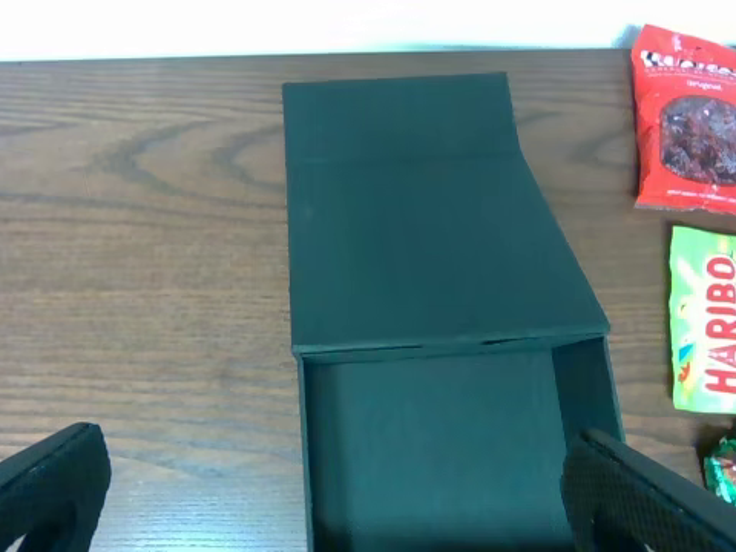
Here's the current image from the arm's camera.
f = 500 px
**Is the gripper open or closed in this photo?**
It is open.

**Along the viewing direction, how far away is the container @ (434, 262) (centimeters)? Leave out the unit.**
35.2

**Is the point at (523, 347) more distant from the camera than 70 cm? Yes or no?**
no

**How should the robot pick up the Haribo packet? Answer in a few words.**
Pinch it gently, without tearing it.

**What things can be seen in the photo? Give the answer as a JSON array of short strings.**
["dark green box", "red snack packet", "green Haribo packet", "shiny green wrapped item", "wooden table", "gripper fingers"]

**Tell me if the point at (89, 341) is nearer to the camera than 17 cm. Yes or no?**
no

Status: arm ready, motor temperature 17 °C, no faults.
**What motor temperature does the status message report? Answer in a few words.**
17 °C

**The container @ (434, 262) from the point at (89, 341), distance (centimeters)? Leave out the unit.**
26.7

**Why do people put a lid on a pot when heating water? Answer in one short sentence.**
A lid keeps the heat in so the water boils sooner.

